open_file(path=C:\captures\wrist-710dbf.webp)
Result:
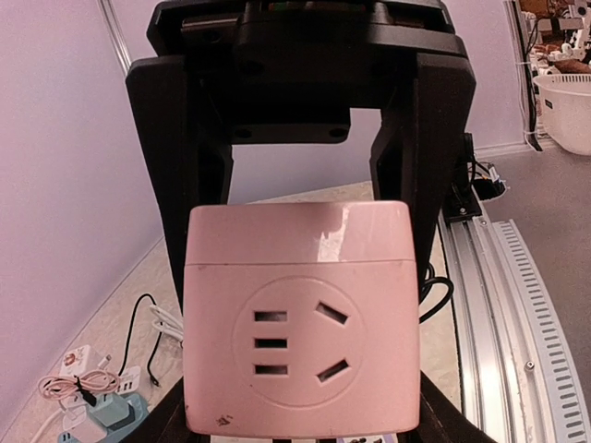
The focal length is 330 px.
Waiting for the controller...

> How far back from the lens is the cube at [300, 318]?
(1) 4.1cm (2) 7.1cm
2
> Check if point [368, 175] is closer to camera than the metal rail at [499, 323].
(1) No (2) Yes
1
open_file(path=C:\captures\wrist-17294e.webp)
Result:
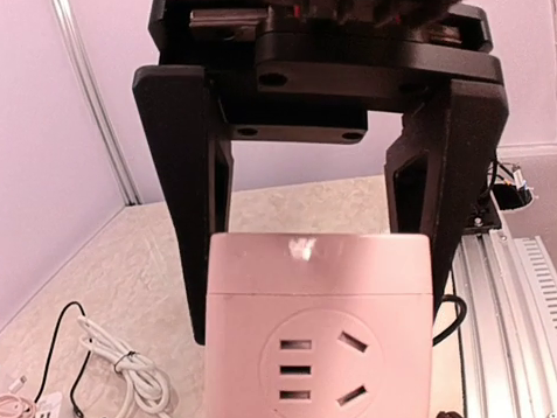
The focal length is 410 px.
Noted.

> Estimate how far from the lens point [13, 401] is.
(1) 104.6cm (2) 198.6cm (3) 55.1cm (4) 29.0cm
4
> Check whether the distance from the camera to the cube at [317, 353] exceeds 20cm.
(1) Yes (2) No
2
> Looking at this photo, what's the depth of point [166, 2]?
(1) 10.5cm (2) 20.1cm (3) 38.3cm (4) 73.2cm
1
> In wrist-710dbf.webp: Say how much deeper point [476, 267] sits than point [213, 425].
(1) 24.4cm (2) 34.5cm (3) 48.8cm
2
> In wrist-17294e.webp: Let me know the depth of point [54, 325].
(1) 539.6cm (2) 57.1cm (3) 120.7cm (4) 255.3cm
2
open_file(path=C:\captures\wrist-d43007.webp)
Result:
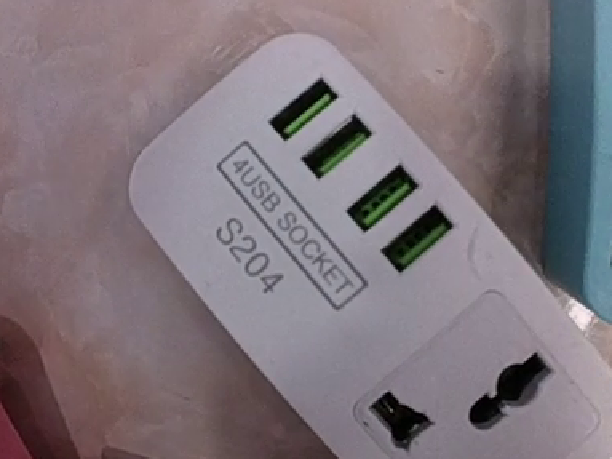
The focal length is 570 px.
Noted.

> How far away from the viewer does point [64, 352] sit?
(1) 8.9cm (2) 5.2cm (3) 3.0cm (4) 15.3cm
4
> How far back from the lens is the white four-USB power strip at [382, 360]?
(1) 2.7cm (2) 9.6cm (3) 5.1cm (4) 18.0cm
2
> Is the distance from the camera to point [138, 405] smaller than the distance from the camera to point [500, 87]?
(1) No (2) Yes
1
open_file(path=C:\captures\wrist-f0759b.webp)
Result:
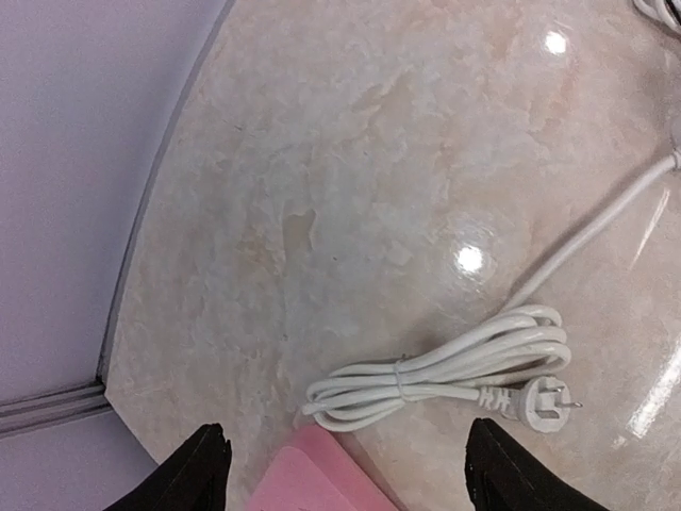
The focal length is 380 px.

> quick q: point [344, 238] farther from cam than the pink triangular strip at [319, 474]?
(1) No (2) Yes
2
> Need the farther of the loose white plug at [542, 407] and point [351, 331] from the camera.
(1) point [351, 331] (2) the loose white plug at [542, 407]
1
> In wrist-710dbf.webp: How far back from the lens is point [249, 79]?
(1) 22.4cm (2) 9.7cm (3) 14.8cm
2
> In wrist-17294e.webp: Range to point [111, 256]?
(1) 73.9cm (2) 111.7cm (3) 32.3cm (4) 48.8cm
1
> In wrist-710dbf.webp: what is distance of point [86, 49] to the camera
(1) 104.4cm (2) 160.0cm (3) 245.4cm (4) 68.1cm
4
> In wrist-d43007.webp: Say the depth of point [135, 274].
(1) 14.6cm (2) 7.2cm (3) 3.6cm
1
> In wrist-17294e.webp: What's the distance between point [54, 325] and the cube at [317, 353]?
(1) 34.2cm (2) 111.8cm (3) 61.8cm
3
